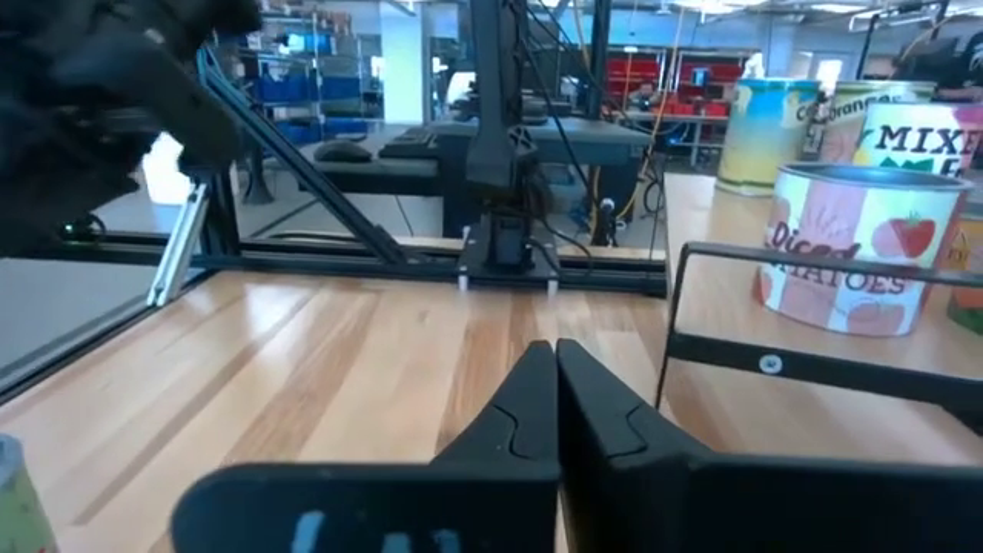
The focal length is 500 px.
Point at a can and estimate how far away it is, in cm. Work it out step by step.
Pixel: (773, 108)
Edges: (729, 126), (802, 142)
Apparent size = √((802 − 729)² + (142 − 126)²) = 75 px
Real size ≈ 6.3 cm
Distance = focal length × real size ÷ apparent size = 500 × 6.3 ÷ 75 = 42.0 cm
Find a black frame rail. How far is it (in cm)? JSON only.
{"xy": [946, 390], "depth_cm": 16.6}
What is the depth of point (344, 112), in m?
4.270
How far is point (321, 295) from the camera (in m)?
0.570
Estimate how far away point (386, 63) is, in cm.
421.6
